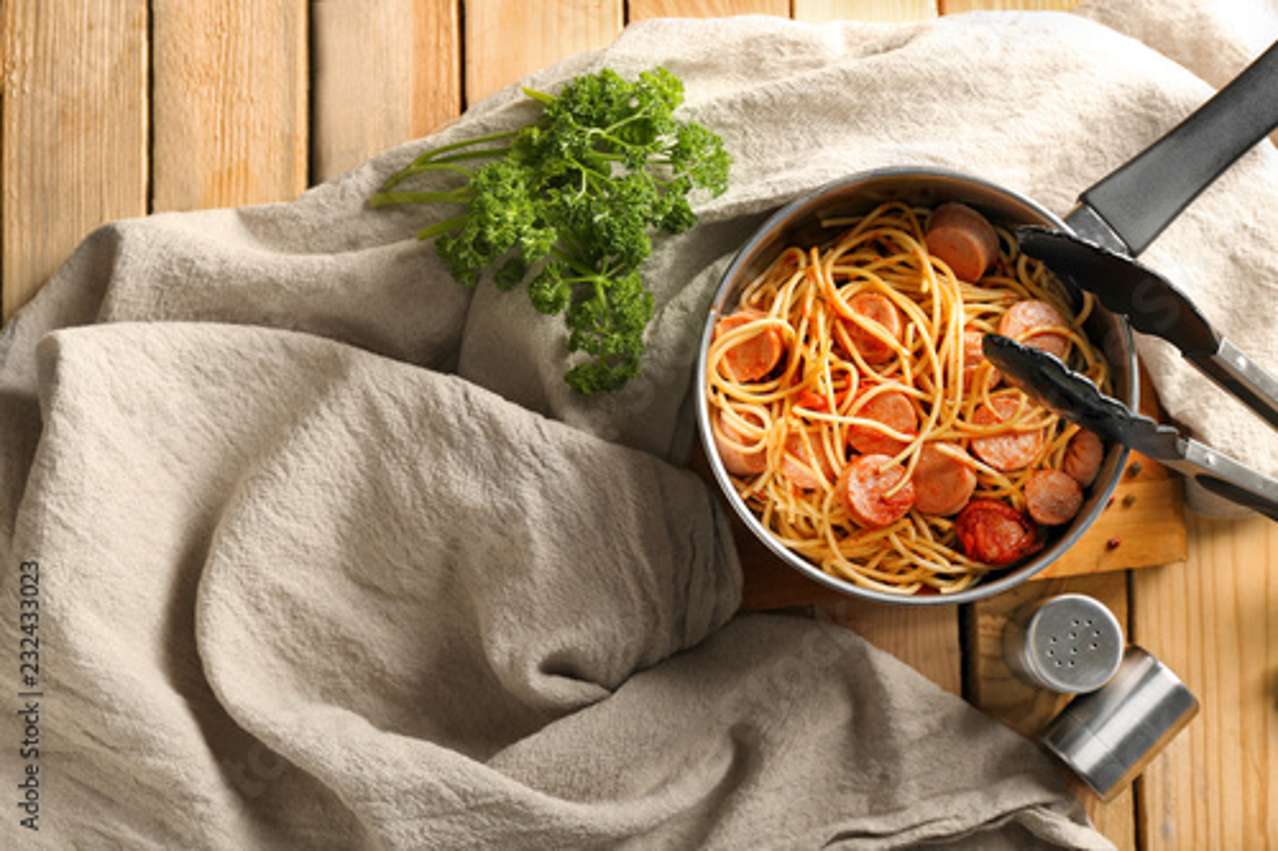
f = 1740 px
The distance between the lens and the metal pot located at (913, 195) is seventy-eight centimetres.
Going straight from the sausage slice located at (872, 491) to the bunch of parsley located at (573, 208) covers eighteen centimetres.
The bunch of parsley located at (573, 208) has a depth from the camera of seventy-five centimetres.
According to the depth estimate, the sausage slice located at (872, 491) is seventy-six centimetres from the camera.
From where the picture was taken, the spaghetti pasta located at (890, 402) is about seventy-seven centimetres away.
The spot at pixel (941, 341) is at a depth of seventy-seven centimetres.
